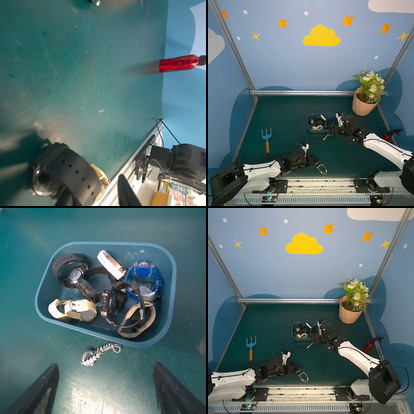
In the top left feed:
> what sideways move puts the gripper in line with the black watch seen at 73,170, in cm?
left by 1.8 cm
